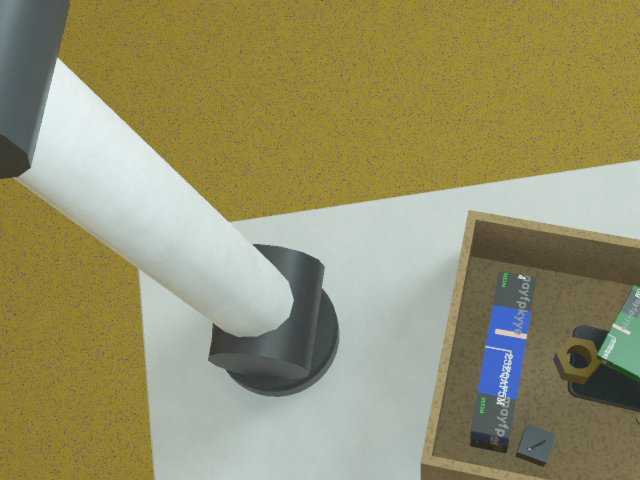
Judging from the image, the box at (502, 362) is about 0.18 m long.
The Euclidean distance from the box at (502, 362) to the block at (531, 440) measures 0.09 m.
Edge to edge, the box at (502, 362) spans 0.04 m.
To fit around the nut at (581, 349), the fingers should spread 0.04 m.
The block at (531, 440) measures 0.03 m across.
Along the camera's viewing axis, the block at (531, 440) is 1.14 m out.
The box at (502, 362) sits 1.11 m from the camera.
